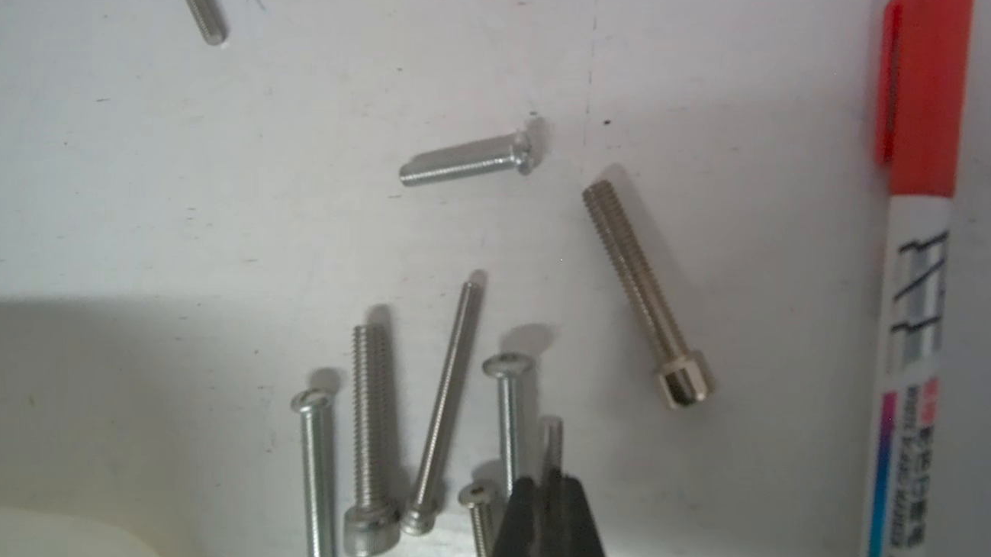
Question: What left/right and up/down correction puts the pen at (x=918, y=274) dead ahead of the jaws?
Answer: Correction is 7.4 centimetres to the right and 3.4 centimetres up.

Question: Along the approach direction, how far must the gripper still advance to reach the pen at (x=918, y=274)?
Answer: The pen at (x=918, y=274): 2.2 centimetres.

